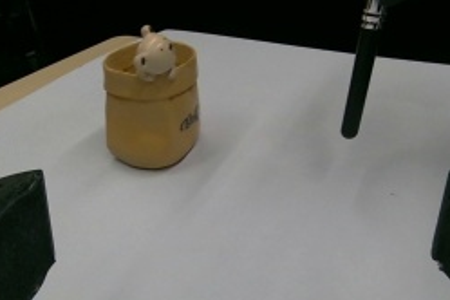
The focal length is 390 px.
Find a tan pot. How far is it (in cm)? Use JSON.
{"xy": [152, 107], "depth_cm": 28.4}
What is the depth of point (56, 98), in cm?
42.4
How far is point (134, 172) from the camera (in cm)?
31.4
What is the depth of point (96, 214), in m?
0.276
